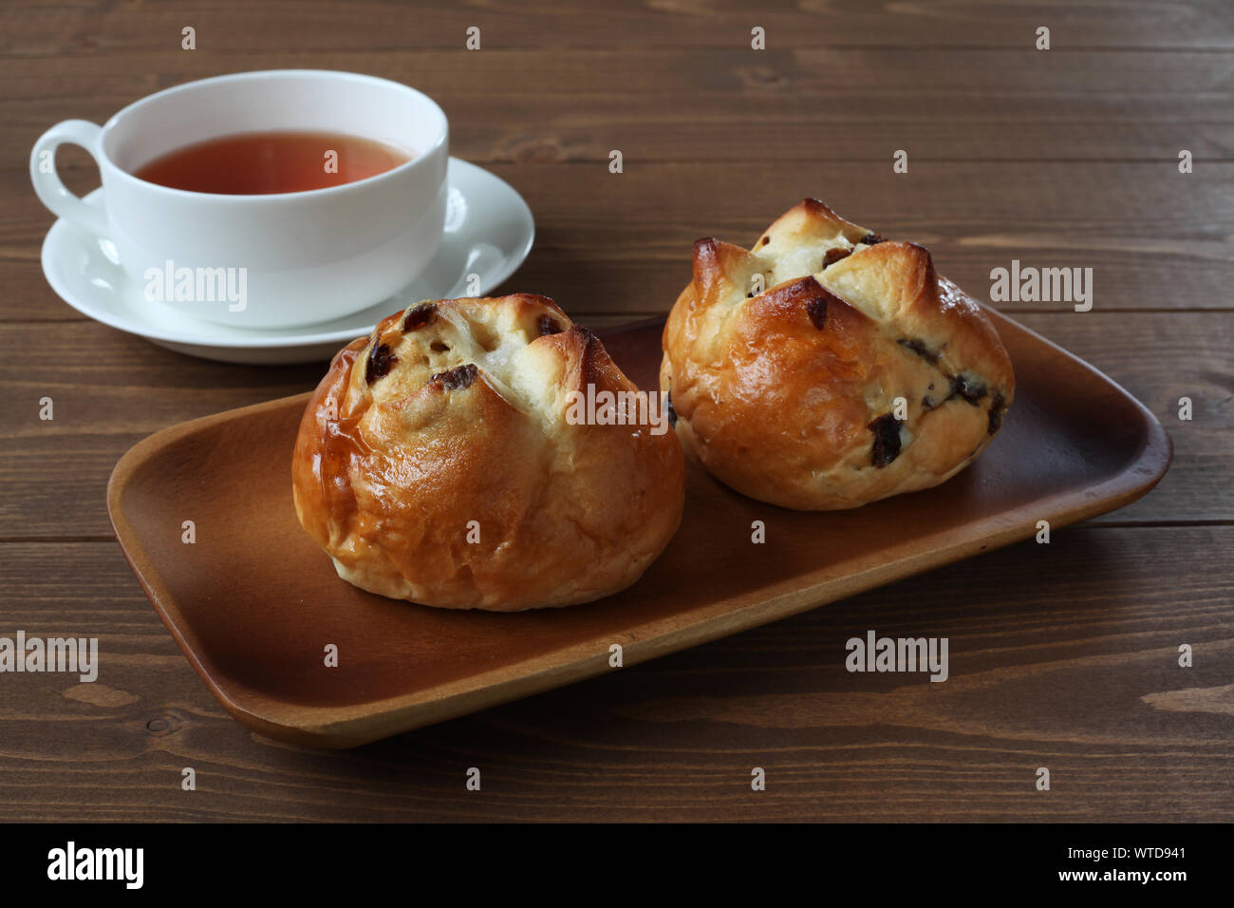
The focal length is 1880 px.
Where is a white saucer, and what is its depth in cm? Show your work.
Position in the image: (461, 255)
Endpoints: (73, 307), (529, 247)
Apparent span = sqrt((529 - 73)^2 + (307 - 247)^2) = 460 px
Physical span: about 13.6 cm
Distance = focal length * physical span / apparent span = 1880 * 13.6 / 460 = 55.6 cm
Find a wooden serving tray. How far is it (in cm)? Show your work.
Position in the image: (678, 605)
Endpoints: (159, 613), (1167, 464)
Apparent span = sqrt((1167 - 159)^2 + (613 - 464)^2) = 1019 px
Physical span: about 24.8 cm
Distance = focal length * physical span / apparent span = 1880 * 24.8 / 1019 = 45.8 cm
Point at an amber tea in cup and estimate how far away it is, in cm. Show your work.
Position in the image: (271, 163)
Endpoints: (134, 173), (410, 156)
Apparent span = sqrt((410 - 134)^2 + (173 - 156)^2) = 277 px
Physical span: about 8.3 cm
Distance = focal length * physical span / apparent span = 1880 * 8.3 / 277 = 56.3 cm
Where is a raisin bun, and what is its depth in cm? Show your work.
Position in the image: (481, 461)
Endpoints: (300, 424), (682, 501)
Apparent span = sqrt((682 - 300)^2 + (501 - 424)^2) = 390 px
Physical span: about 9.1 cm
Distance = focal length * physical span / apparent span = 1880 * 9.1 / 390 = 43.9 cm
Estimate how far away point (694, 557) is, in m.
0.466
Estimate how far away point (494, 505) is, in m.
0.437
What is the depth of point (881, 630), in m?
0.461
